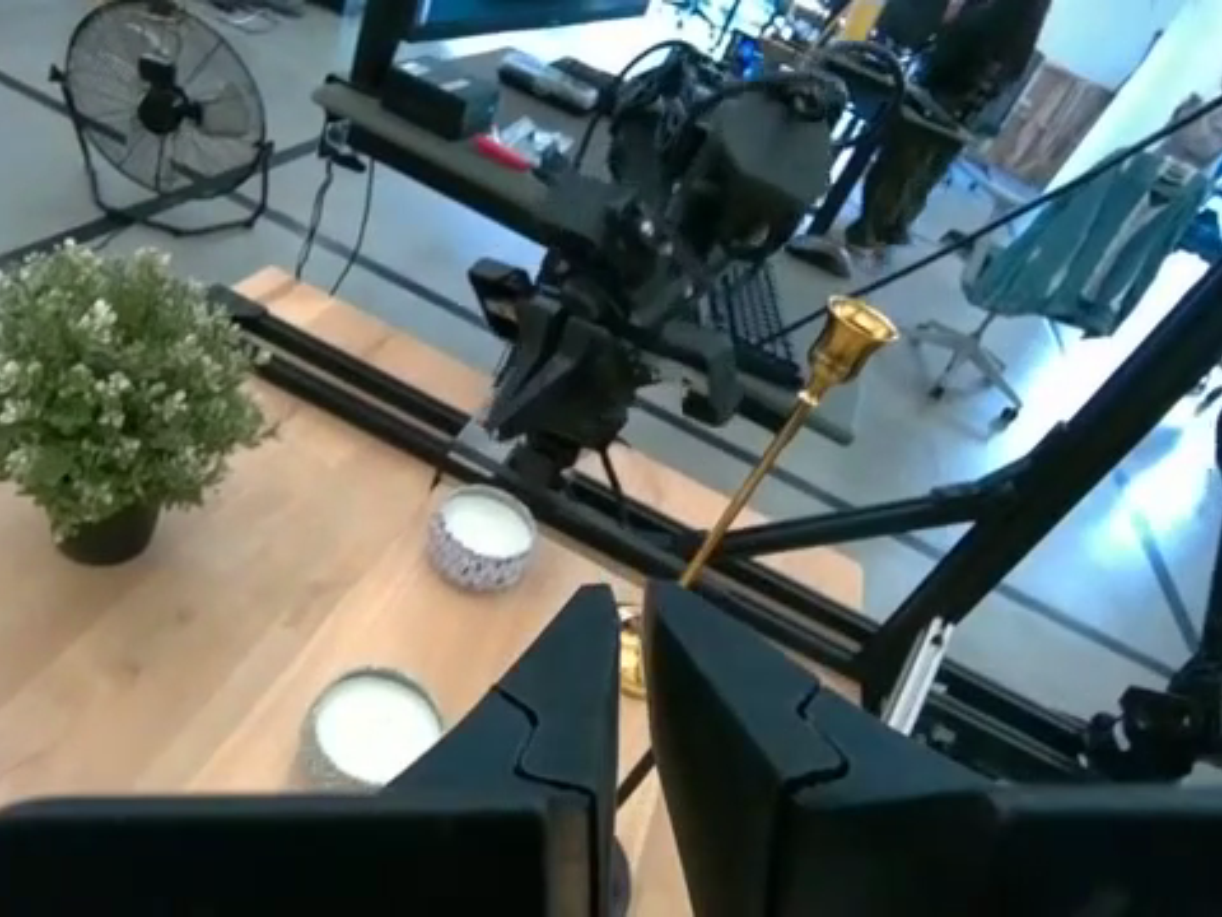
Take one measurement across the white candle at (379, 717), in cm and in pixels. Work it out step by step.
Actual size ≈ 4.9 cm
Endpoints: (332, 765), (409, 687)
Apparent size = √((409 - 332)² + (765 - 687)²) = 110 px
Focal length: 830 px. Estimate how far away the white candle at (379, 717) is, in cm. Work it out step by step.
Distance = focal length × actual size / apparent size = 830 × 4.9 / 110 = 37.0 cm
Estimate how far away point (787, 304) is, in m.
1.141
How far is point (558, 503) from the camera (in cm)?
76.5
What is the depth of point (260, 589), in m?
0.615
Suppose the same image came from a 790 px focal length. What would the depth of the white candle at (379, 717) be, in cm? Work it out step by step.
Distance = focal length × actual size / apparent size = 790 × 4.9 / 110 = 35.2 cm
